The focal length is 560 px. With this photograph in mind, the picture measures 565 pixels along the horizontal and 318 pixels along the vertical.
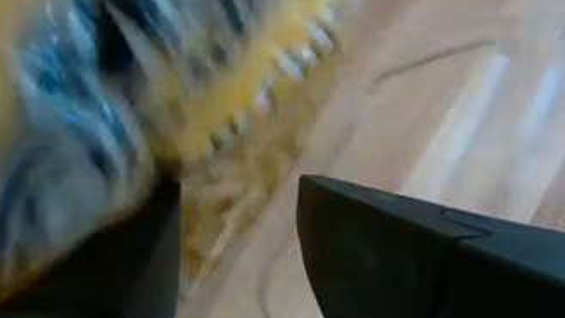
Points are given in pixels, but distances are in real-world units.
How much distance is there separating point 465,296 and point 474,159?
215 millimetres

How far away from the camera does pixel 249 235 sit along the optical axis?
20.3 centimetres

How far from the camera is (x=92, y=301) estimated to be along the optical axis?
0.195ft

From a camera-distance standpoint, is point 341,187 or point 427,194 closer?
point 341,187

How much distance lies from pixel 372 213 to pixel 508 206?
0.229 metres

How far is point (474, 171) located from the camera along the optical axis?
27.4 centimetres

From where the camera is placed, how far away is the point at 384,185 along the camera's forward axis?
24.0 centimetres

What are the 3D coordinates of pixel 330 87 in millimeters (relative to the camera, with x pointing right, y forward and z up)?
(17, 215, 27)

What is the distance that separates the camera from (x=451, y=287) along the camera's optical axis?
7.0cm

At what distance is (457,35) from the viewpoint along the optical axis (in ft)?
0.831

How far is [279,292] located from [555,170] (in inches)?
6.94

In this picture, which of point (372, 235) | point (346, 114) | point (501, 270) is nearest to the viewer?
point (501, 270)

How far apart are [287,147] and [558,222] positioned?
0.607 ft

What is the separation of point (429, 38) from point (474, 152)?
0.060m

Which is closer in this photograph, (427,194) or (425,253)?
(425,253)

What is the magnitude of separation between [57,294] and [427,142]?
212mm

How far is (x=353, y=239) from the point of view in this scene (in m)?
0.087

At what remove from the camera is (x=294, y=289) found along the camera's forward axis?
220mm

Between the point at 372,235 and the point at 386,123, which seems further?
the point at 386,123

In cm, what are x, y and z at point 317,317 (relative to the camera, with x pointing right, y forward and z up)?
(1.2, 23.0, -6.1)

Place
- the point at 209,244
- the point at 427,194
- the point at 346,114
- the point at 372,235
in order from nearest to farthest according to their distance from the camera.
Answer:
the point at 372,235 < the point at 209,244 < the point at 346,114 < the point at 427,194

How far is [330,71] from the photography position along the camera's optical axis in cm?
21.4

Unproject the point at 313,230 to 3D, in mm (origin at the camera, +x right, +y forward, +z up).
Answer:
(5, 99, -12)
